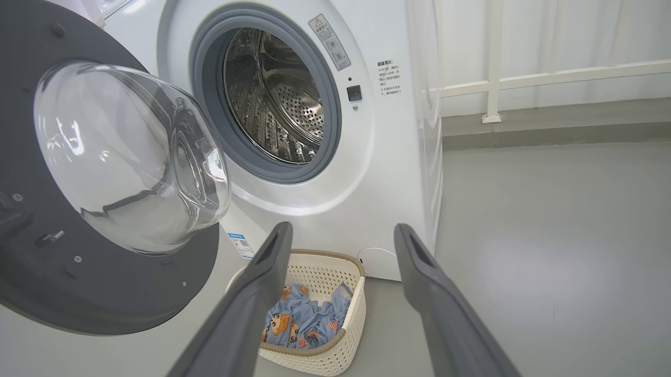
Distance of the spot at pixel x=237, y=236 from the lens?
About 0.767 m from the camera.

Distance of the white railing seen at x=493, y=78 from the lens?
About 1.009 m from the camera.

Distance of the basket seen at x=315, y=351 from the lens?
About 0.404 m from the camera.

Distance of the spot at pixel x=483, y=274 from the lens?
About 0.590 m from the camera.

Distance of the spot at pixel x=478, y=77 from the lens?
About 1.063 m from the camera.

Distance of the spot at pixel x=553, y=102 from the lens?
About 1.054 m from the camera.

